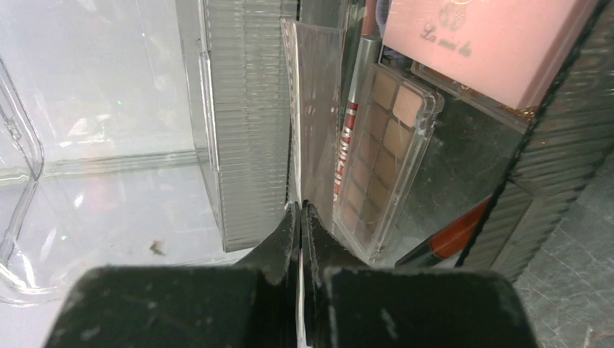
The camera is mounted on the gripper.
If the frame stays fixed, which way must the picture move to put the brown eyeshadow palette in the centre, left or right?
left
Suppose the image were accidentally flipped top-to-bottom. On which side of centre would the brown eyeshadow palette then be, right or left?
right
Which of the brown eyeshadow palette or the pink compact could the wrist camera touch with a longer straight move?
the brown eyeshadow palette
